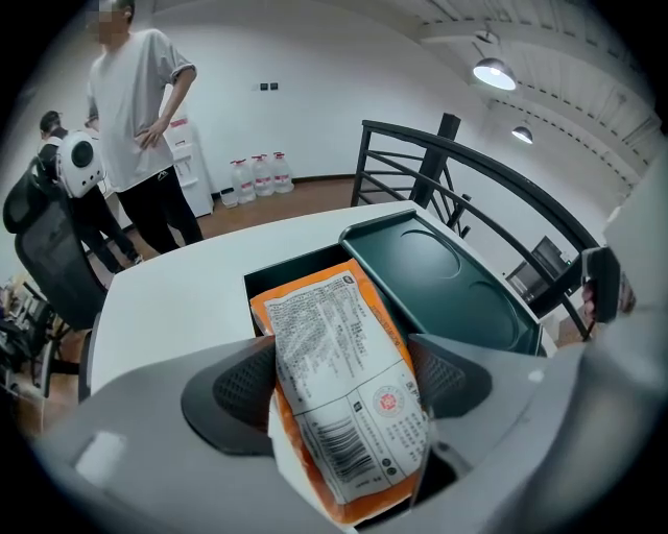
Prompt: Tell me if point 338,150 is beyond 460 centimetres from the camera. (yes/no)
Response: no

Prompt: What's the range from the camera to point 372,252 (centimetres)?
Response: Depth: 18.2 centimetres.

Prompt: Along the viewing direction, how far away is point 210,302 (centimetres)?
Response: It's 18.3 centimetres away.

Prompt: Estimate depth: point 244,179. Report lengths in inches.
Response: I'd estimate 62.7 inches.

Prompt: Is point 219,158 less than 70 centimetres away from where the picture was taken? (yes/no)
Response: no

